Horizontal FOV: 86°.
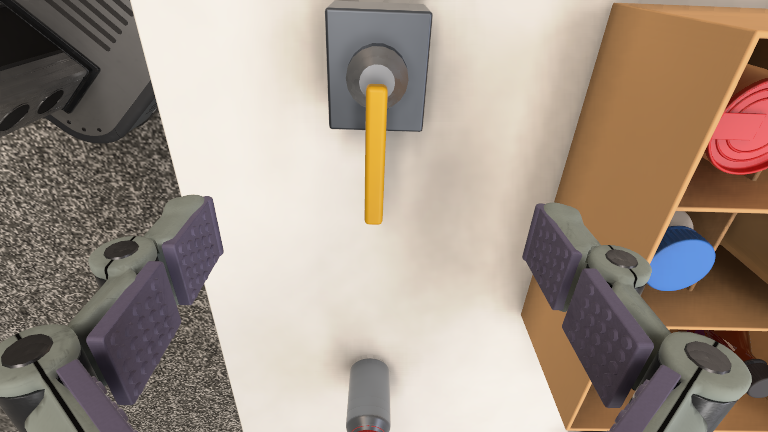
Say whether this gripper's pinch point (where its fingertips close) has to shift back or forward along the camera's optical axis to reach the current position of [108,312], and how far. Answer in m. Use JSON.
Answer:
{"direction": "back", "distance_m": 0.052}

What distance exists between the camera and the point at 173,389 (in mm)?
1726

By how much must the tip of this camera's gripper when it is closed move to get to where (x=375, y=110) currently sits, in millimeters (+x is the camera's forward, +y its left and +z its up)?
(88, 2, 62)

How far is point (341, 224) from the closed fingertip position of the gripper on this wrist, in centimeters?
21.7

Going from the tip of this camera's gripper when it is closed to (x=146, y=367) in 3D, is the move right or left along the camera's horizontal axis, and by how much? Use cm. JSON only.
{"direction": "left", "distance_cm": 5.3}

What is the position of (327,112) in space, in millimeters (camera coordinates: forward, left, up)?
(301, 42, 76)

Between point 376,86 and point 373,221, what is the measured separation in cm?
8.6

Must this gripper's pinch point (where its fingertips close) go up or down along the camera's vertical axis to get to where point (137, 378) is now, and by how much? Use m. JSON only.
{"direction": "down", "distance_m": 0.033}

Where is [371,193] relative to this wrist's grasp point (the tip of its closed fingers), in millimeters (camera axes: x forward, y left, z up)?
(116, 5, 18)

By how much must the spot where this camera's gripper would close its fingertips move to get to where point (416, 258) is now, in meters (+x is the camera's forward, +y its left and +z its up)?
(0.234, -0.033, -0.035)

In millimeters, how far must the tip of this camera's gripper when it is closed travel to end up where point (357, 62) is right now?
125

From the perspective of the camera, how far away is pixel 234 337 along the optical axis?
42.8 centimetres

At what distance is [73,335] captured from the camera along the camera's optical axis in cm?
8.1

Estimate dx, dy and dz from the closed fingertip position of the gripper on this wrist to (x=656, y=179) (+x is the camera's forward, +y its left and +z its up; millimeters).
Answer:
(78, -148, 23)

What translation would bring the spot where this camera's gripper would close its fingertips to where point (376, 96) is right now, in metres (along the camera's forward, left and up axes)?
(0.083, 0.001, 0.069)

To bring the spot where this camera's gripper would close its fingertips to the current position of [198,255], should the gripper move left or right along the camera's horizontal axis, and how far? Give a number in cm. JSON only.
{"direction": "left", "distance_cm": 5.3}

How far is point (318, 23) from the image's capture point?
27.0 cm

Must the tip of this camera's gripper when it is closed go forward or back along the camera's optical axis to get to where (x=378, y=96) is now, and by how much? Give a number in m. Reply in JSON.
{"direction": "forward", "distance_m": 0.083}
